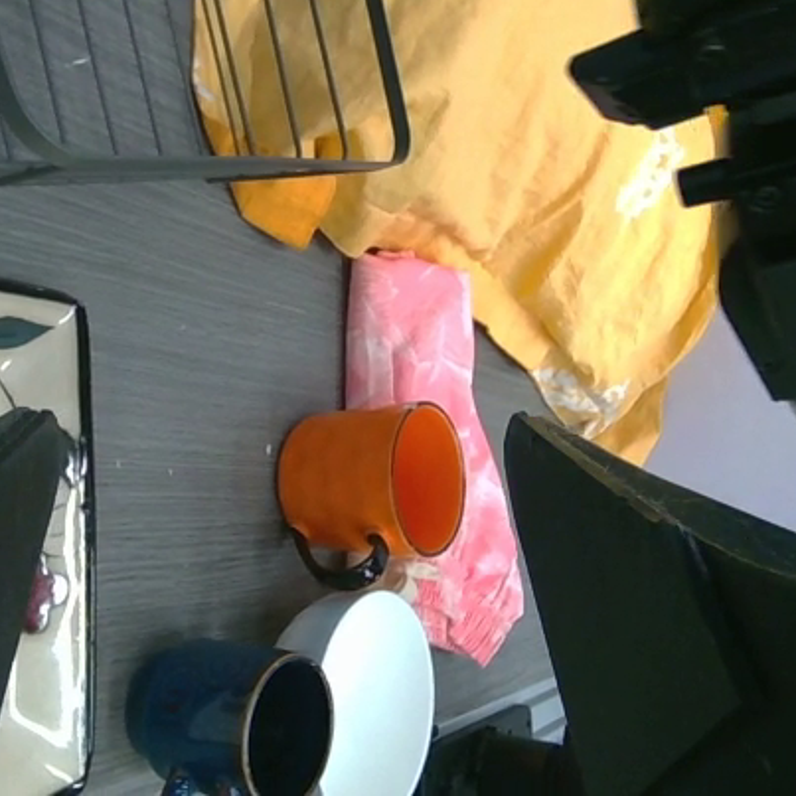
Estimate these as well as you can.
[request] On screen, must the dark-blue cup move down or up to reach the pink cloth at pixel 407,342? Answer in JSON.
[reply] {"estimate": "up"}
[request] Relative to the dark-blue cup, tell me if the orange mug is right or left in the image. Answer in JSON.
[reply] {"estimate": "right"}
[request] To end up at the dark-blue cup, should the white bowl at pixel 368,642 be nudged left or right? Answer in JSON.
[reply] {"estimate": "left"}
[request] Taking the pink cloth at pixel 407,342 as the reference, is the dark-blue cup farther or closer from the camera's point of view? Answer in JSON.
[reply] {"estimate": "closer"}
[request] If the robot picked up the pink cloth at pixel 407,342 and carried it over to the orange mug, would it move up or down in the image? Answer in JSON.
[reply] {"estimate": "down"}
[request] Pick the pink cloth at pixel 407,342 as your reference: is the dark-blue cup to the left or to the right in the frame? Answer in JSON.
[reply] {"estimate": "left"}
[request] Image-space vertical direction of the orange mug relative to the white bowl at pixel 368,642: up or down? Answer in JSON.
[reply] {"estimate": "up"}
